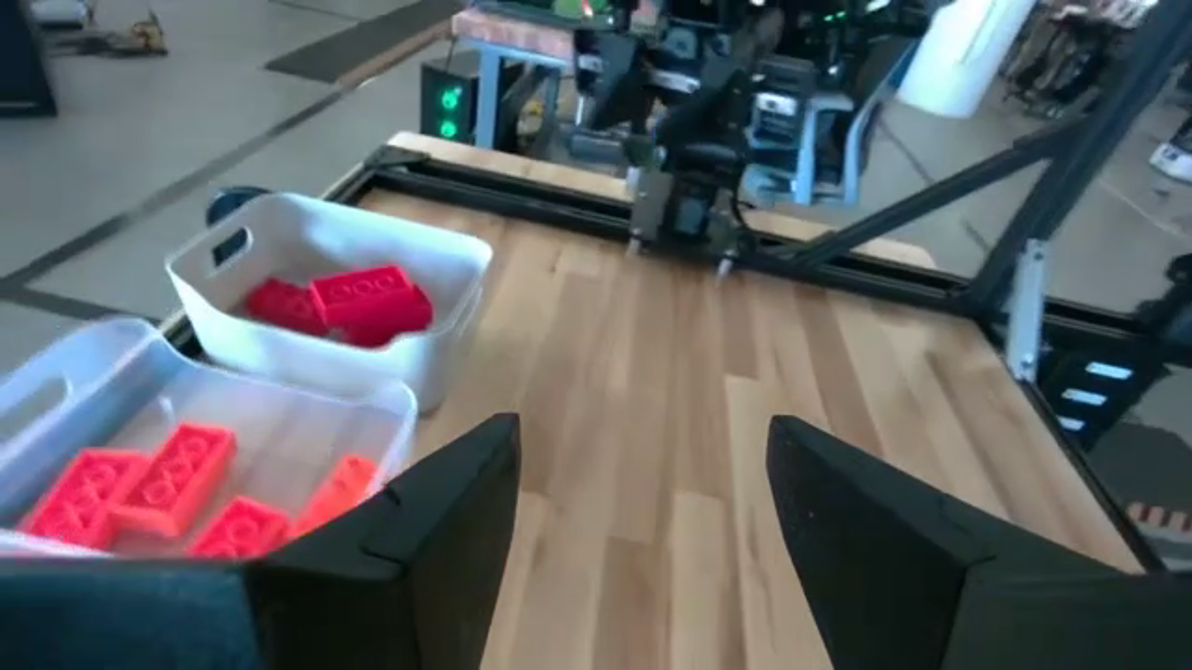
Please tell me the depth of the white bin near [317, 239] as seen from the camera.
510 millimeters

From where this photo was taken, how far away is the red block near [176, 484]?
331 millimeters

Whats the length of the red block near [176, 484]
66 millimeters

